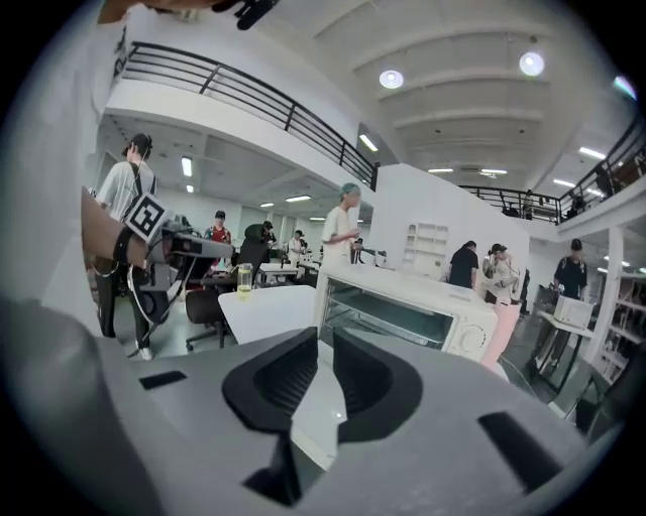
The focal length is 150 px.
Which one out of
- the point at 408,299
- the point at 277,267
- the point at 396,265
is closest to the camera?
the point at 408,299

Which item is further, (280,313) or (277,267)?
(277,267)

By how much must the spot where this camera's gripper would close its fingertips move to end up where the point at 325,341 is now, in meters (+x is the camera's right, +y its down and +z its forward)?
(0.010, 0.227, 0.332)

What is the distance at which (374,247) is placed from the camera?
4087 mm

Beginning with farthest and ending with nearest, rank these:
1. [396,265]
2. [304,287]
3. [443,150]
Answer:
[443,150], [396,265], [304,287]

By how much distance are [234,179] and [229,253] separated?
4.679 metres

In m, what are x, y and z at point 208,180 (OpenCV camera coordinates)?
(-3.560, -2.207, 3.722)

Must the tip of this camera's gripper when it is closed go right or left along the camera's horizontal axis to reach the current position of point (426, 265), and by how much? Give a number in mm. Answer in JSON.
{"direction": "right", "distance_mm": 2329}

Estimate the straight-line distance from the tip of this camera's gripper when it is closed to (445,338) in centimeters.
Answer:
30.2

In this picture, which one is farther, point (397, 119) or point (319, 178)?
point (397, 119)

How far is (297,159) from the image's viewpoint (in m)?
2.327

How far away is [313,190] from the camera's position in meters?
4.296

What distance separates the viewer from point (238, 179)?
3.694m

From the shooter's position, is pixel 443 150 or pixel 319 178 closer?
pixel 319 178

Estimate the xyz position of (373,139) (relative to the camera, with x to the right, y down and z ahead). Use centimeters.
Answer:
(197.1, -453.0, 507.5)

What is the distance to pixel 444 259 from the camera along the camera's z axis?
110.01 inches

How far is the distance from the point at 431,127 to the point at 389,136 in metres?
1.676

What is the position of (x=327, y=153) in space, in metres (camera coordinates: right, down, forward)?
(0.067, -2.249, 3.081)

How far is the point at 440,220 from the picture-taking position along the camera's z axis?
2.896 metres

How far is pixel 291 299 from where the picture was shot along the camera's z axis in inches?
31.03

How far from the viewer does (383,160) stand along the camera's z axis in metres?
6.172

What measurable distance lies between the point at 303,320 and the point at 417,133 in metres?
7.166

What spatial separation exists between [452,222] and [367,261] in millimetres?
2123

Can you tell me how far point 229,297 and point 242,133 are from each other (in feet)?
7.330

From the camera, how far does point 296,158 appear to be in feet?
7.575

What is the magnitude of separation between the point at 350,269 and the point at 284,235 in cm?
696.6

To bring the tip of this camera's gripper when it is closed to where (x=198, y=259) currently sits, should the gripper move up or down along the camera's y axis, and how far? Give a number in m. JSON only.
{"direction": "up", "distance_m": 0.040}
